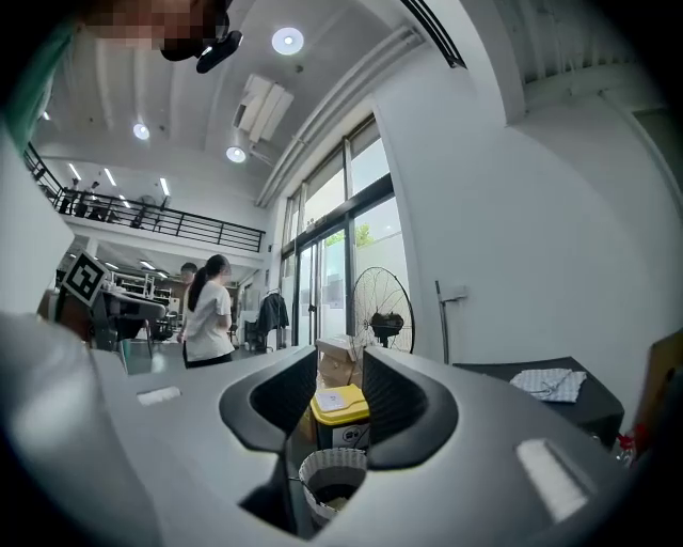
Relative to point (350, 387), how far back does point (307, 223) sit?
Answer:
2.19 metres
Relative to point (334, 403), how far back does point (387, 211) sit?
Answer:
1.09 metres
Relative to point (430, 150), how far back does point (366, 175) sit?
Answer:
1.15 metres
